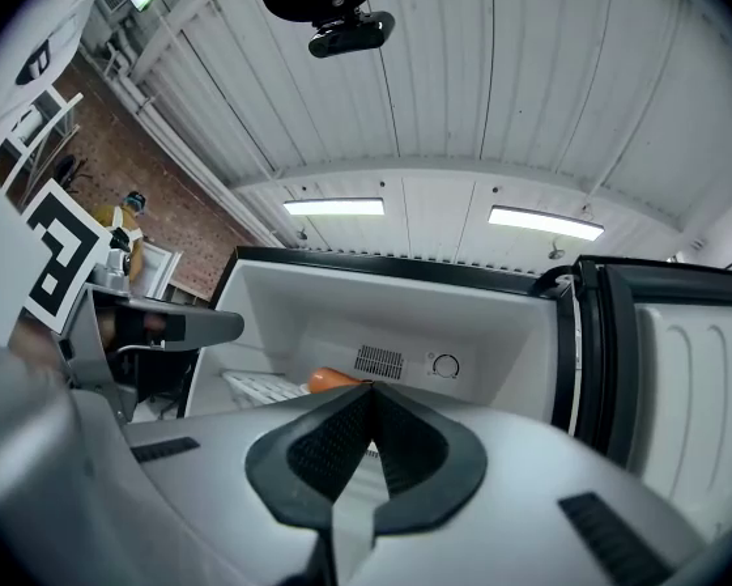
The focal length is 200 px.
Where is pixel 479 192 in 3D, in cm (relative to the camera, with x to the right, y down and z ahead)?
(117.4, -103.5, 172.9)

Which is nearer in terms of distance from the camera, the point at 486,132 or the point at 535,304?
the point at 535,304

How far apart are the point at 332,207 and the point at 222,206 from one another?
1747mm

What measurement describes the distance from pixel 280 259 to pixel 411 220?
8.172ft

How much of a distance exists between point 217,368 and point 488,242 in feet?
9.818

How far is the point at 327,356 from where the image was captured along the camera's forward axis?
0.364m

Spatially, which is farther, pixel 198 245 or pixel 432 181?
pixel 198 245

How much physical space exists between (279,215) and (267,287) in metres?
3.217

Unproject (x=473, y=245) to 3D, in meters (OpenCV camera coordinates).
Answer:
(1.546, -0.678, 2.554)

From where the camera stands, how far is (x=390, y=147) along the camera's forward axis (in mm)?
1539

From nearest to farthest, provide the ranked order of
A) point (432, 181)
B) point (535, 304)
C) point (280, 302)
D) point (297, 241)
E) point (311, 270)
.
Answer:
1. point (535, 304)
2. point (311, 270)
3. point (280, 302)
4. point (432, 181)
5. point (297, 241)

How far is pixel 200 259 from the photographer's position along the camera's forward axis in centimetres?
224.5

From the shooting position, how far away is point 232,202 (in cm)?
218.3

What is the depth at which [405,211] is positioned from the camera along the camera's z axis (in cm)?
230.2

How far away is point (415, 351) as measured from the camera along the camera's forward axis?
0.337 meters

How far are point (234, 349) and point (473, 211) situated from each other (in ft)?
8.093

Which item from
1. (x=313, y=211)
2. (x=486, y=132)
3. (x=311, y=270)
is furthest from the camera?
(x=313, y=211)

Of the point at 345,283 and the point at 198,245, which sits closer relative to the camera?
the point at 345,283

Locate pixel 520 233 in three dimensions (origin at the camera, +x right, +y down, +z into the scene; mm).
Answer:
(1964, -742, 2037)

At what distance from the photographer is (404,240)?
2882 millimetres

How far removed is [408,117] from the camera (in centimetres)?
123.0

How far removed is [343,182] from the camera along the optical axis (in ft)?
6.824

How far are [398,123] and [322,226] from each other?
2.019m
